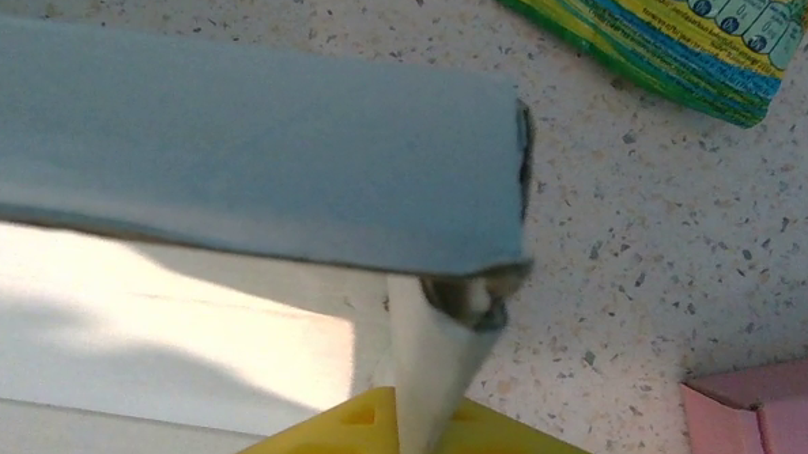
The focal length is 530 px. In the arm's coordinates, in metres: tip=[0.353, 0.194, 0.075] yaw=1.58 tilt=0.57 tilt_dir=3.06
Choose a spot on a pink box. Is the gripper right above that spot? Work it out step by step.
Pink box: at (759, 420)
Spot straight below the gripper: (396, 367)
Error right in the image ~ 0.088 m
Error up in the image ~ -0.012 m
Image right, in the arm's axes = (cos(yaw), sin(yaw)) = (cos(1.58), sin(1.58)) = (-0.009, 1.000)
Image up, in the arm's axes = (-sin(yaw), cos(yaw)) = (-1.000, -0.009)
Move = error right * image right + error up * image up = 0.088 * (-0.009, 1.000) + (-0.012) * (-1.000, -0.009) = (0.011, 0.088) m
Goal = tip + move = (0.353, 0.194) + (0.011, 0.088) = (0.364, 0.282) m
Length of the move = sqrt(0.011**2 + 0.088**2) = 0.089 m
Lined up (within 0.02 m)? 0.089 >= 0.02, so no
